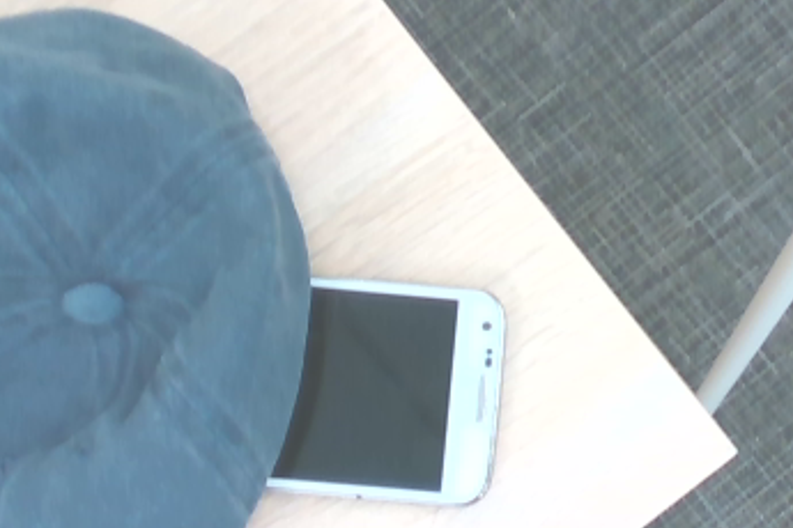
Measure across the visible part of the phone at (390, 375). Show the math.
Physical size ≈ 6.7 cm
Edges: (379, 500), (399, 282)
Apparent size = √((399 − 379)² + (500 − 282)²) = 219 px
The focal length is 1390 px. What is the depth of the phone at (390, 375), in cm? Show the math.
Depth = focal length × physical size / apparent size = 1390 × 6.7 / 219 = 42.5 cm
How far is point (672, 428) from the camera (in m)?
0.437
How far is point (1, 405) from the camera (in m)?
0.404
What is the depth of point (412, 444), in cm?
42.7
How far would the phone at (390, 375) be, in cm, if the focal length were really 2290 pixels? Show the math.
Depth = focal length × physical size / apparent size = 2290 × 6.7 / 219 = 70.1 cm
